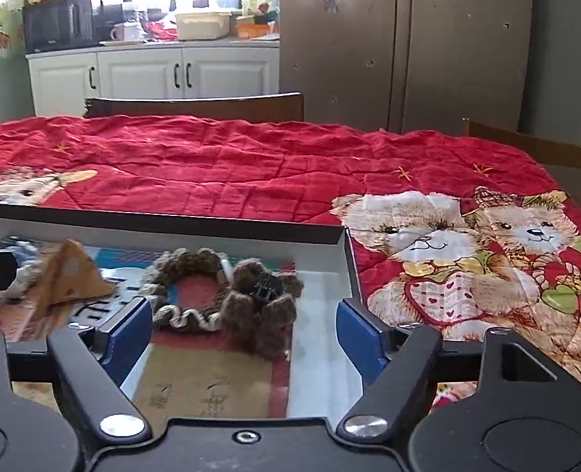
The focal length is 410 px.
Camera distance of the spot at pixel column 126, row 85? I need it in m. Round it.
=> 1.75 metres
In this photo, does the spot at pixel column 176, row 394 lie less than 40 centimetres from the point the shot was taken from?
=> yep
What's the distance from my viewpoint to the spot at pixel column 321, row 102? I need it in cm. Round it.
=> 139 centimetres
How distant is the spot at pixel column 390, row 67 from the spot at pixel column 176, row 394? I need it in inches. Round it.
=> 53 inches
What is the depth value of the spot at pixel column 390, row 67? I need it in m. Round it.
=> 1.30 metres
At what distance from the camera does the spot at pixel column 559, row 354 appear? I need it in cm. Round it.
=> 24 centimetres
